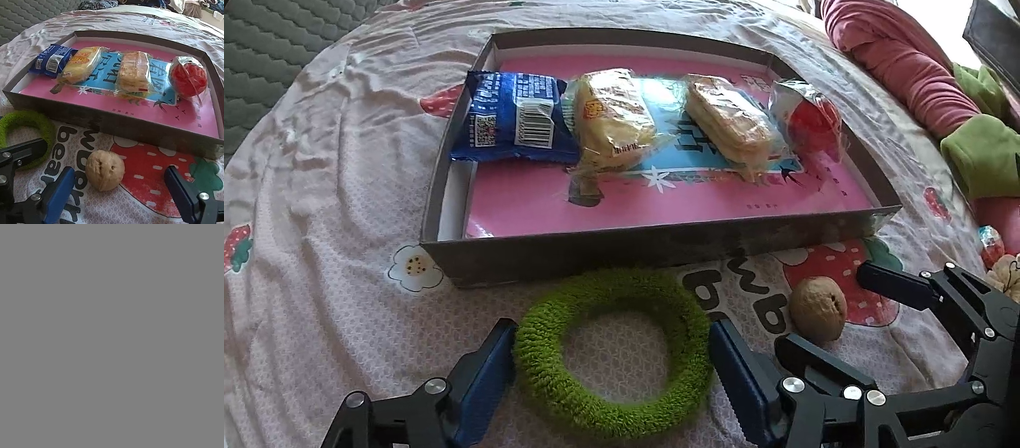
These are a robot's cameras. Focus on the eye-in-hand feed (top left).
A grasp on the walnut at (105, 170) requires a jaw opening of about 3.2 cm.
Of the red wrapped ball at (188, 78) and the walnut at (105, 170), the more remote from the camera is the red wrapped ball.
